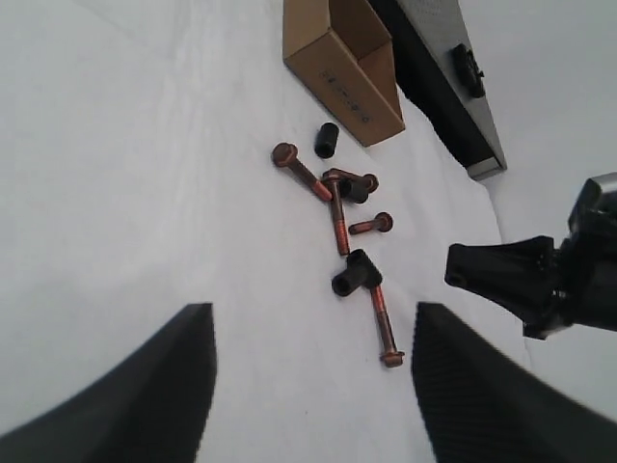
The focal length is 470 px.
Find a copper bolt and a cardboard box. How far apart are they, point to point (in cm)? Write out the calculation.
Copper bolt: at (390, 357), depth ≈ 39.0 cm
Cardboard box: at (337, 43), depth ≈ 40.8 cm
Difference in the image plane ≈ 26.6 cm
Depth difference = 40.8 − 39.0 = 1.8 cm
Total distance = √(difference in the image plane² + depth difference²) = √(26.6² + 1.8²) = 26.7 cm
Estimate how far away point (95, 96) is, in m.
0.241
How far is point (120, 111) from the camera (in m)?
0.251
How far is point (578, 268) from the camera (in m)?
0.297
